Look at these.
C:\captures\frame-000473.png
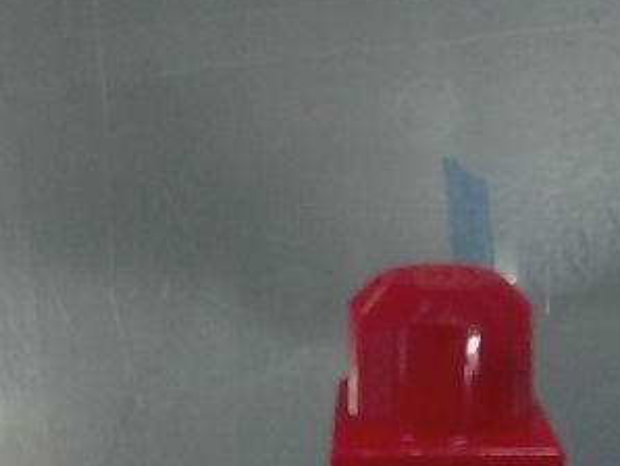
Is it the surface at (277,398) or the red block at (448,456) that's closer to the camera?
The red block at (448,456)
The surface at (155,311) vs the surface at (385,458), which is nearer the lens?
The surface at (385,458)
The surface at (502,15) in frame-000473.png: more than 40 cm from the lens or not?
No
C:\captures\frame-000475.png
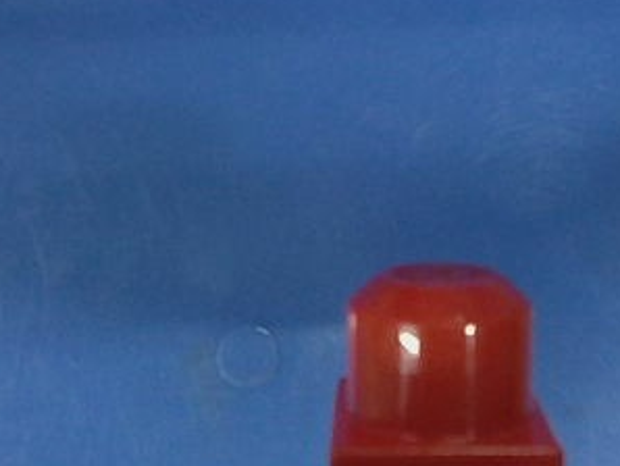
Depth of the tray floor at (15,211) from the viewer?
25.0 cm
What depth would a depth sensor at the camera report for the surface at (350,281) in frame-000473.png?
22.4 cm
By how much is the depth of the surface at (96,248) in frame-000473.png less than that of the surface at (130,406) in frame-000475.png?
3.6 cm
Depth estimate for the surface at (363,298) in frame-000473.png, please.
14.5 cm
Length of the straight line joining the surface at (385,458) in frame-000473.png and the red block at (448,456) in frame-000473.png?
0.8 cm
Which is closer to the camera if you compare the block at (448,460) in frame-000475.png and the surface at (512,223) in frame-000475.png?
The block at (448,460) in frame-000475.png
